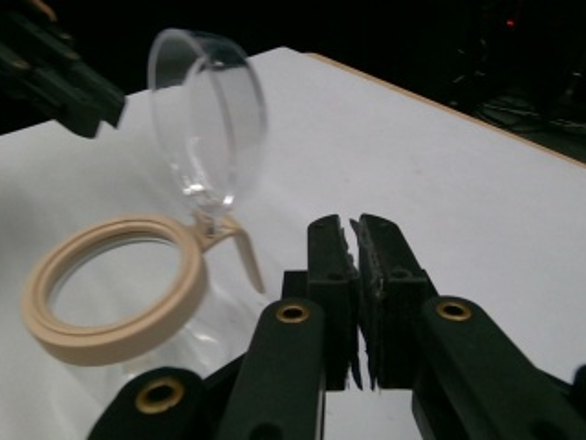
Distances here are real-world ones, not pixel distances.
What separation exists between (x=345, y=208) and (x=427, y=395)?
290 mm

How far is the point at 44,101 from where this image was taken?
23.4 centimetres

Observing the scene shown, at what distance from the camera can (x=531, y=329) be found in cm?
25.1

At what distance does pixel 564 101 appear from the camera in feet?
5.67

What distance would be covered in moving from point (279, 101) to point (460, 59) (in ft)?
5.01

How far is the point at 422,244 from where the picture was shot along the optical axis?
1.022 feet

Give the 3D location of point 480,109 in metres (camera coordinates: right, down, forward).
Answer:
(0.877, -0.517, 1.801)

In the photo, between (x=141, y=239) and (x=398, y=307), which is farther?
(x=141, y=239)

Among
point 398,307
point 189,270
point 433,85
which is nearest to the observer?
point 398,307

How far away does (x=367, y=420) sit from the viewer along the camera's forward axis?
0.717 feet

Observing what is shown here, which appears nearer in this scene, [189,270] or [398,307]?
[398,307]

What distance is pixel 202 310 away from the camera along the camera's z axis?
28.0 centimetres

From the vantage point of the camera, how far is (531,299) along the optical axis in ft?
0.88

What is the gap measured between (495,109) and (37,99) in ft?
6.41

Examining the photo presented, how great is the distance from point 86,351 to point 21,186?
1.000 feet

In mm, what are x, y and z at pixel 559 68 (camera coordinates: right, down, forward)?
(1150, -652, 1638)

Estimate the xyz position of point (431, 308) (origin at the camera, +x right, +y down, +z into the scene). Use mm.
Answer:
(23, 15, 66)

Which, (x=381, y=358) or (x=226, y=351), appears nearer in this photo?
(x=381, y=358)

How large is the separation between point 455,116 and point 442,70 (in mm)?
1428

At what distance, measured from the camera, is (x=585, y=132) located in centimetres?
161.1

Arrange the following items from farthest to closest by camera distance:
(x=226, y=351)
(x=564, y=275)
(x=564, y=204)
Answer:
(x=564, y=204), (x=564, y=275), (x=226, y=351)

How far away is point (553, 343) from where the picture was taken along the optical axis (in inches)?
9.58

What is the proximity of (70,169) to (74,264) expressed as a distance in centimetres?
24.6
